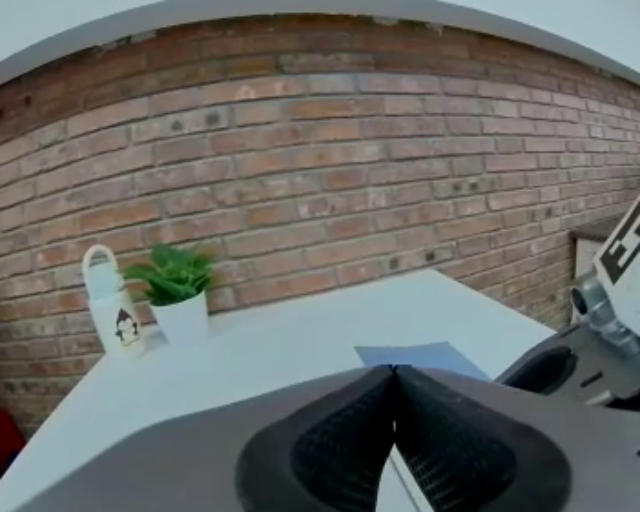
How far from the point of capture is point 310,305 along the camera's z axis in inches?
26.03

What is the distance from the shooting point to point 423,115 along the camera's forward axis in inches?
25.71

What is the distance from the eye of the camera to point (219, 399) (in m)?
0.39

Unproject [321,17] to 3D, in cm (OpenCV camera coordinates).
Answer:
(-2.9, -60.6, 57.2)

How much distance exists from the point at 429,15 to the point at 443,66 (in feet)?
0.51

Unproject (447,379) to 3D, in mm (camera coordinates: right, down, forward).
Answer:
(44, 46, 89)

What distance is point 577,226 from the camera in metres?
0.80

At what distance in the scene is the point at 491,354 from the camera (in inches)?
13.43

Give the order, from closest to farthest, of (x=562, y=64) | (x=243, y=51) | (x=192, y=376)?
1. (x=192, y=376)
2. (x=243, y=51)
3. (x=562, y=64)

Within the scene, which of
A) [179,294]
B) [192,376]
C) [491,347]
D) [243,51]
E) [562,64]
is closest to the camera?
[491,347]

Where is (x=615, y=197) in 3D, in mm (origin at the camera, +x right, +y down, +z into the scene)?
(1374, -260, 812)

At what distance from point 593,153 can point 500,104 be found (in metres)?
0.59

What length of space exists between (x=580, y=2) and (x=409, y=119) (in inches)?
34.96

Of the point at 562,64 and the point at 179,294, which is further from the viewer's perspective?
the point at 562,64

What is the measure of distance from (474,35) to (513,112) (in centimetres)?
28.3

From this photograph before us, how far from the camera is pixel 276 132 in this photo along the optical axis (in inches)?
24.70

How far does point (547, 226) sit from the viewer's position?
778 millimetres

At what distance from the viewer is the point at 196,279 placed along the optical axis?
554 millimetres

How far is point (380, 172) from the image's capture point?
2.202 ft

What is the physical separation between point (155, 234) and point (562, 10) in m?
1.39

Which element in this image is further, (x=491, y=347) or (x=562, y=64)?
(x=562, y=64)

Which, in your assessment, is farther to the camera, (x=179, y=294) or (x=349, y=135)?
(x=349, y=135)

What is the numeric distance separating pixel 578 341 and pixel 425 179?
64.1 centimetres
